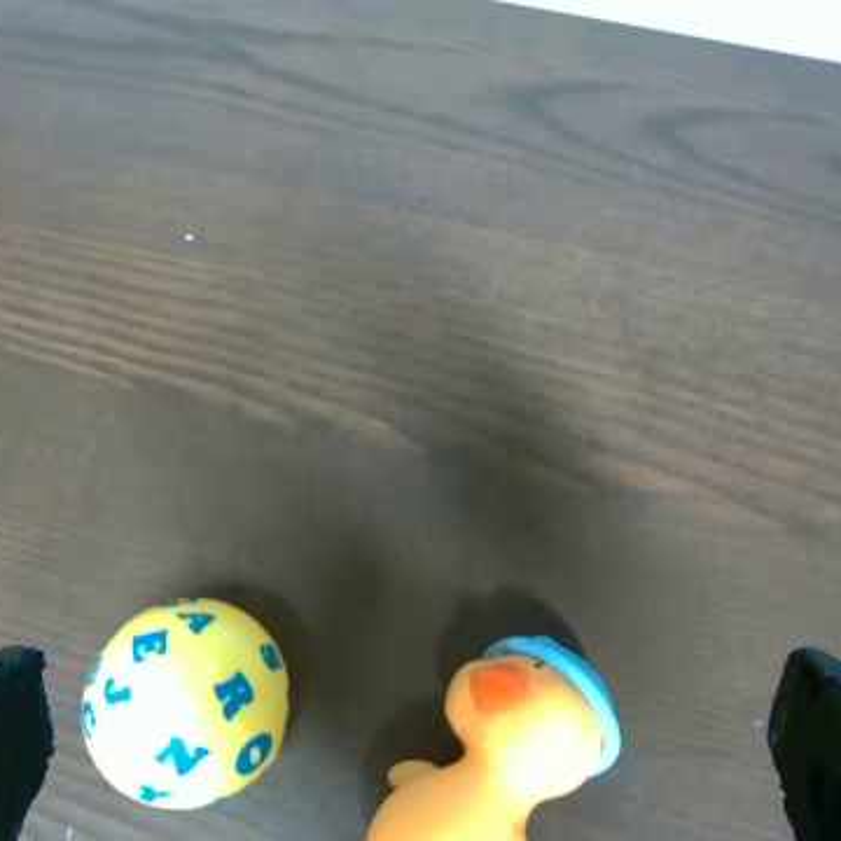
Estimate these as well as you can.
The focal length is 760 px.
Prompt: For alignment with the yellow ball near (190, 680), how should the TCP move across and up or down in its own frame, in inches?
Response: Left by 2.5 in and down by 3.9 in

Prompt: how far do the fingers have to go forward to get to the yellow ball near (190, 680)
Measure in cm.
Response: Around 10.0 cm

